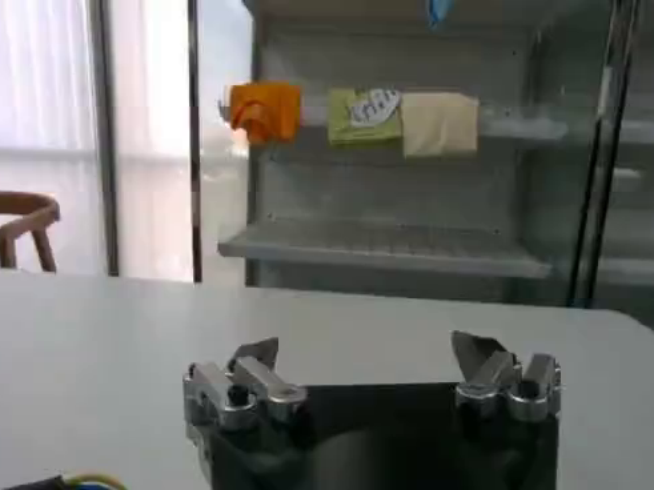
For this image, determine the depth of point x=177, y=344. Give it in m.
Answer: 0.48
nearer the camera? point x=217, y=172 or point x=136, y=442
Answer: point x=136, y=442
From where the camera stands, is point x=61, y=324 or point x=500, y=48 closer?
Answer: point x=61, y=324
Give me the range from the camera to point x=616, y=148. Give it in m.
Answer: 0.97
For this image, determine the depth of point x=103, y=103. Give it in m.
Answer: 1.86
